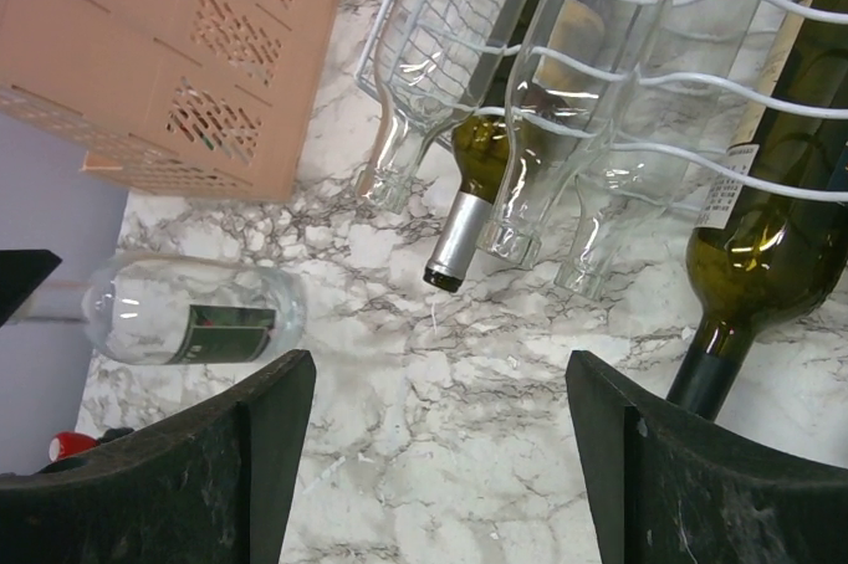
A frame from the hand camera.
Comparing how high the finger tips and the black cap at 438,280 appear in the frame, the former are lower.
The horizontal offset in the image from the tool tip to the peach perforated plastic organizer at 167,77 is 23.5 cm to the left.
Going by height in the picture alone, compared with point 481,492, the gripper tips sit higher.
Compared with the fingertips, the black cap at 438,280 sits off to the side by 1.1 cm to the left.
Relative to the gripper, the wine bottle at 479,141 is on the right.
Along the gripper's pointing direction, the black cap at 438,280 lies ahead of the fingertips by 16.8 cm.
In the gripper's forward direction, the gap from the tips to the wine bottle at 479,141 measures 22.9 cm.
